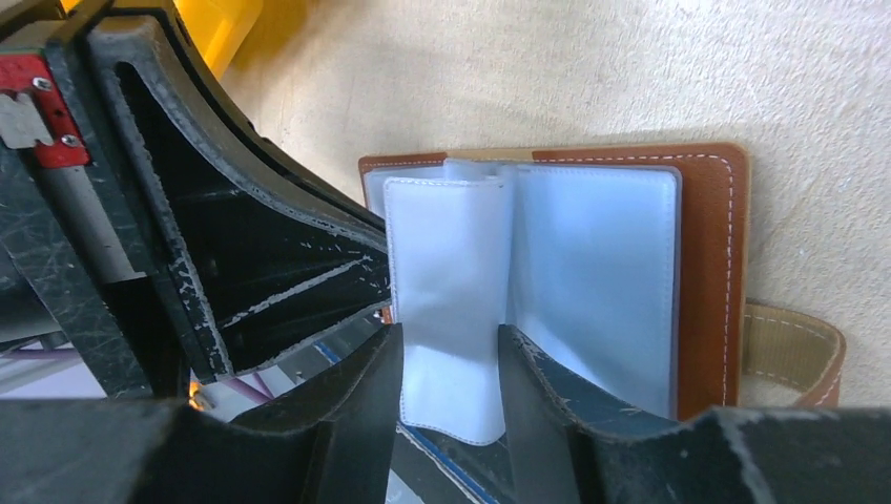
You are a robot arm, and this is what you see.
Q1. Which direction, right or left, do you sweep the wallet at [734, 338] to get it farther from the gripper, as the camera sees it?
A1. Right.

Q2. Relative to the brown card holder at [774, 343], is steering to the right a move away from or toward it?
A2. Toward.

